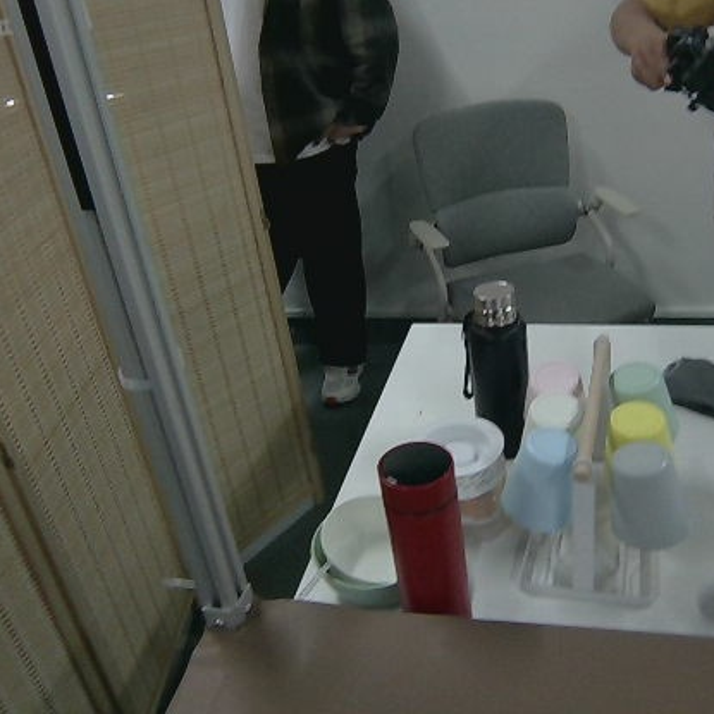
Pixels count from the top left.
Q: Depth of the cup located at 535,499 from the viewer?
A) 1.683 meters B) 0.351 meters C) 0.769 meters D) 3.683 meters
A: C
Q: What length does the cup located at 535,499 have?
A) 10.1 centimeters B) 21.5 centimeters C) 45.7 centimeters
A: A
